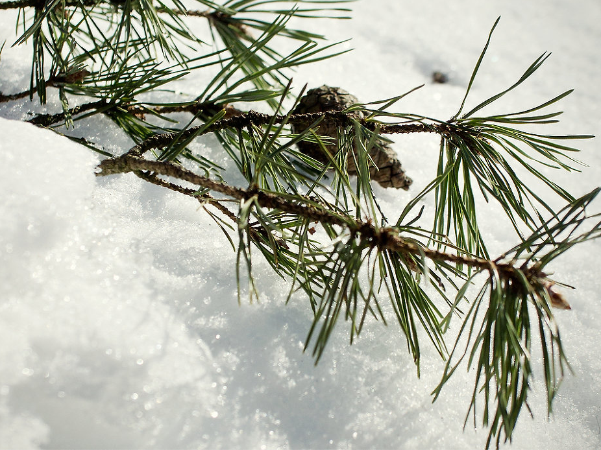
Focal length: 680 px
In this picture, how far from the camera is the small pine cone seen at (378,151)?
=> About 21.8 centimeters
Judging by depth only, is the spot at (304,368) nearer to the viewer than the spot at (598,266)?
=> Yep
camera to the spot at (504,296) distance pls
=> About 15.1 centimeters
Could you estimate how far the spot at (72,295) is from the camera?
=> About 15.2 centimeters
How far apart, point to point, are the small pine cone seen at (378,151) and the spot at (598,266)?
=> About 8.2 centimeters
